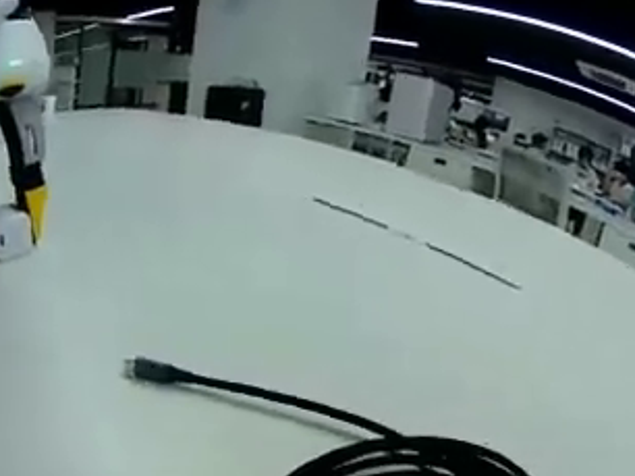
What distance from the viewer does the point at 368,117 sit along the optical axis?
9.579 feet

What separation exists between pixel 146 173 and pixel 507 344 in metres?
0.532

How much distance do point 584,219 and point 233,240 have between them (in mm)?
2284

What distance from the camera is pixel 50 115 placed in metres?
1.421

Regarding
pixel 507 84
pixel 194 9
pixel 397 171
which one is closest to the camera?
pixel 397 171

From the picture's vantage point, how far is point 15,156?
0.297 meters

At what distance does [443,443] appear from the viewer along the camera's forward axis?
17.9 centimetres

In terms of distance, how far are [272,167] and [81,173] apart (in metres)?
0.340

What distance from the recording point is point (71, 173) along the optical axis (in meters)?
0.584

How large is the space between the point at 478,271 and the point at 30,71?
1.517 ft

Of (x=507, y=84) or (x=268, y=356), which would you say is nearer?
(x=268, y=356)

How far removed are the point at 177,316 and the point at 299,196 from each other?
38.0 centimetres

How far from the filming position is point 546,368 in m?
0.295

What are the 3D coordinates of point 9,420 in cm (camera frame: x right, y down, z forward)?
(-13.7, 7.5, 14.6)

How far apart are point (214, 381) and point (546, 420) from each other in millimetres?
204

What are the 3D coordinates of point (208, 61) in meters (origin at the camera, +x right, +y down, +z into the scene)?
(-0.849, -1.540, 3.447)

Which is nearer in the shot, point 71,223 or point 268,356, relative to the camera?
point 268,356

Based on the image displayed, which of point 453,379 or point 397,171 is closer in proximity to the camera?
point 453,379

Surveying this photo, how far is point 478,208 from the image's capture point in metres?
0.863

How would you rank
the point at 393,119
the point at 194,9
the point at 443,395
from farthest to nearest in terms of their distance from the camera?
the point at 194,9 → the point at 393,119 → the point at 443,395

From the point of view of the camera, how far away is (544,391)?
263 mm

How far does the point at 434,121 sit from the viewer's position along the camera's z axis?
262.6 cm

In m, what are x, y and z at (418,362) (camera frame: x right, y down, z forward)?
(0.065, 0.076, 0.265)
